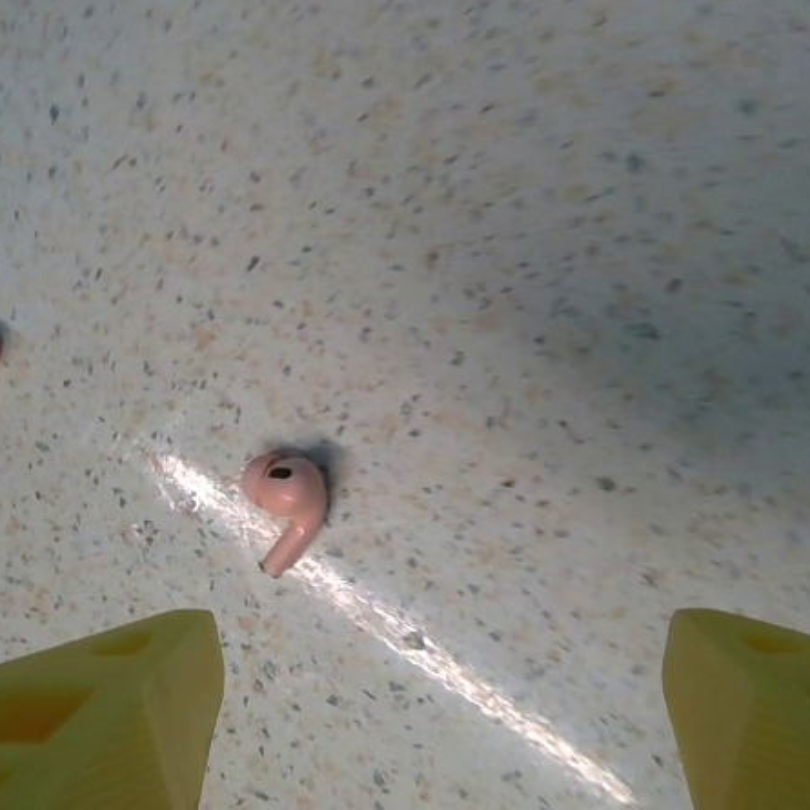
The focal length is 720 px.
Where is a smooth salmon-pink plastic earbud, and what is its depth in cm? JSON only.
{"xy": [288, 486], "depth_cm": 16.9}
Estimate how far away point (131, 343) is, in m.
0.19
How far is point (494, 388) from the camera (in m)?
0.17
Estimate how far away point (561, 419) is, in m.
0.17
